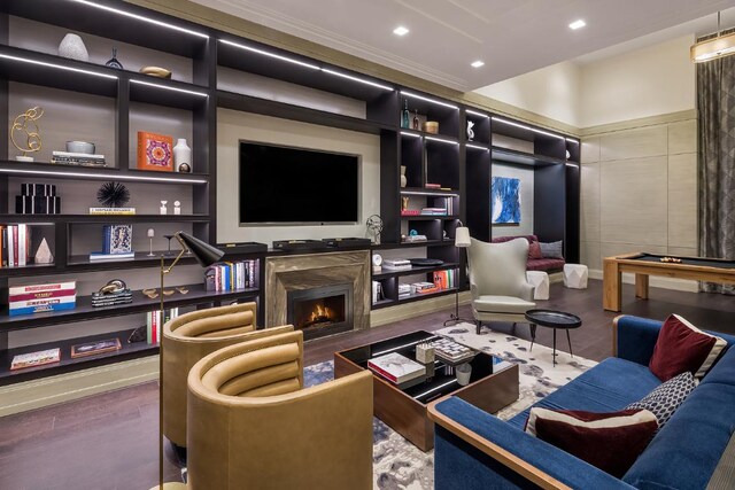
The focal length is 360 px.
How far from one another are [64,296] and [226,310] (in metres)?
1.39

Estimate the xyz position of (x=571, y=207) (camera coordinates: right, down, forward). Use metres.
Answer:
(4.32, -0.80, 7.69)

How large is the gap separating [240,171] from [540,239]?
253 inches

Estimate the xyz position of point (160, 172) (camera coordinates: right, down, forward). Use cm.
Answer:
(-172, -60, 301)

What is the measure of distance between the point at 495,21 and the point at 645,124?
5.16 metres

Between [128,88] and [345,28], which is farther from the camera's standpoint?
[345,28]

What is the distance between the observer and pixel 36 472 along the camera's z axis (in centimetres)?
193

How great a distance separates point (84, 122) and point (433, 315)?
167 inches

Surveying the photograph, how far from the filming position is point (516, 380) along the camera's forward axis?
2.55m

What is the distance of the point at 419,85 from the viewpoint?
485 cm

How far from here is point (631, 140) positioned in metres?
7.08

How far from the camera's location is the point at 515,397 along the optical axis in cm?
255

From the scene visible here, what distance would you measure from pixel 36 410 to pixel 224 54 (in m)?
3.28

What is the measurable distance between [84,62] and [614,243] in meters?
8.61

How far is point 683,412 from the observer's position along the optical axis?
1.21m

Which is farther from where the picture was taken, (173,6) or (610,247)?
(610,247)

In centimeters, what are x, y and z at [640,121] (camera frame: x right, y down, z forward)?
(523, -238, 695)

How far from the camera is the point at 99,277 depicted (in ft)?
10.2

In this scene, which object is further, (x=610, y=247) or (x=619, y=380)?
(x=610, y=247)

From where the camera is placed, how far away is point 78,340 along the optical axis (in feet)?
9.87

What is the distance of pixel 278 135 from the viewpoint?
4047mm

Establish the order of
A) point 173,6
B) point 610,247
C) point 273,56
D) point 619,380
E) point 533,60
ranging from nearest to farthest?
point 619,380, point 173,6, point 273,56, point 533,60, point 610,247

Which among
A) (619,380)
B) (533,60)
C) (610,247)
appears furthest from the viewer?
(610,247)
